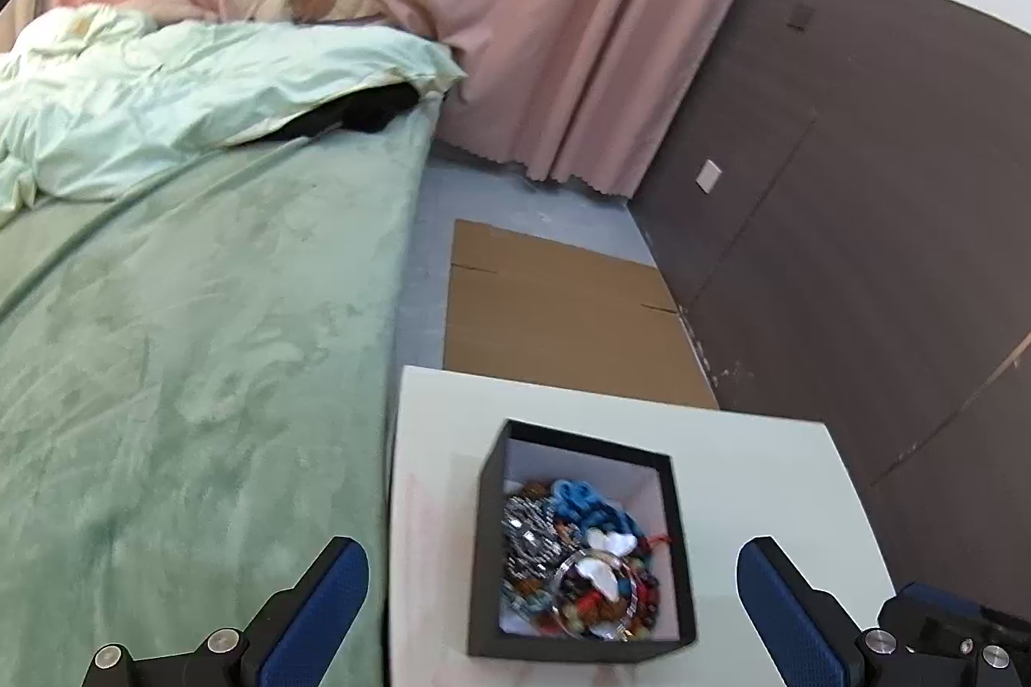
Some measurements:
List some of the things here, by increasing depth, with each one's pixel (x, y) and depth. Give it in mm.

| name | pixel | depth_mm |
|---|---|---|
| blue scrunchie | [579, 504] | 265 |
| black open box | [642, 481] | 280 |
| black cloth | [370, 110] | 535 |
| flattened brown cardboard | [521, 307] | 1131 |

